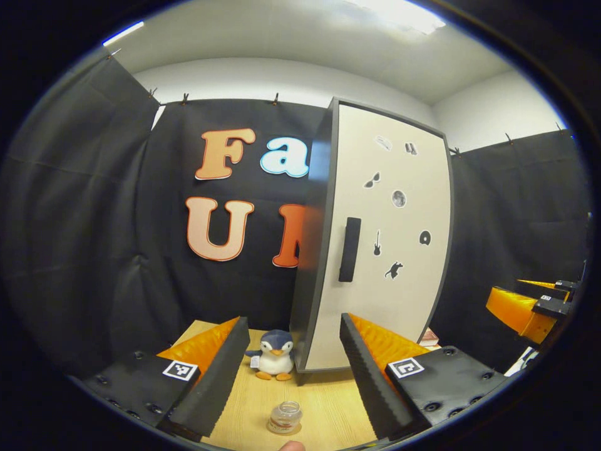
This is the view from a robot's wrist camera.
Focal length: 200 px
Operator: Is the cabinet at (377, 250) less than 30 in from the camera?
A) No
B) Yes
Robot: B)
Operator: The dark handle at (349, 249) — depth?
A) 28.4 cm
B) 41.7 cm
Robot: B)
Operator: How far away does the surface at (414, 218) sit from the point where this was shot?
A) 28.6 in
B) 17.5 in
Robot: B)
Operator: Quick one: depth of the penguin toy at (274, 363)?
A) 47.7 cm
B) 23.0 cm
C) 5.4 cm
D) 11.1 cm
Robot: A)
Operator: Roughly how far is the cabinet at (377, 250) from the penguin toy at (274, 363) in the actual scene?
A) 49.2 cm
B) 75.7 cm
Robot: A)
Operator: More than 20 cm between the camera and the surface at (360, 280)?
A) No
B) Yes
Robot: B)
